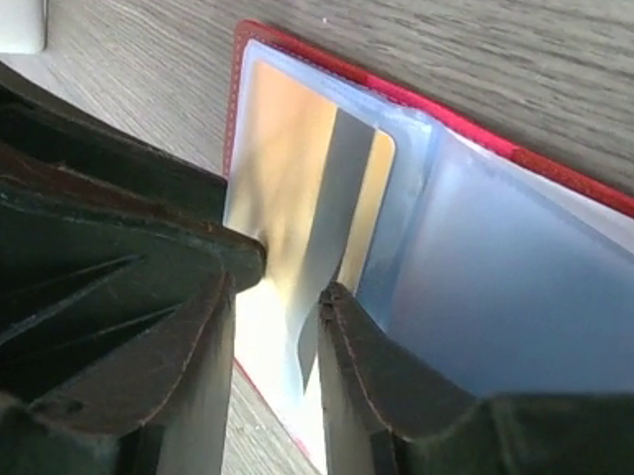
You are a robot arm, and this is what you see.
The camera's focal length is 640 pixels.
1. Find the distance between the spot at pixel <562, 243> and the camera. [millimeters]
106 millimeters
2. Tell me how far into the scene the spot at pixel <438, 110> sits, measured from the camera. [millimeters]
128 millimeters
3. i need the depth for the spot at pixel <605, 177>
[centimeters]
10.3 centimeters
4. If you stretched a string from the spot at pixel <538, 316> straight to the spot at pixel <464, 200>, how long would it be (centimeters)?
2.4 centimeters
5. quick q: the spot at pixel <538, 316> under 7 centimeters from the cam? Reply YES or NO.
NO
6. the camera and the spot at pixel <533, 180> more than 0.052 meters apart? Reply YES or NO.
YES
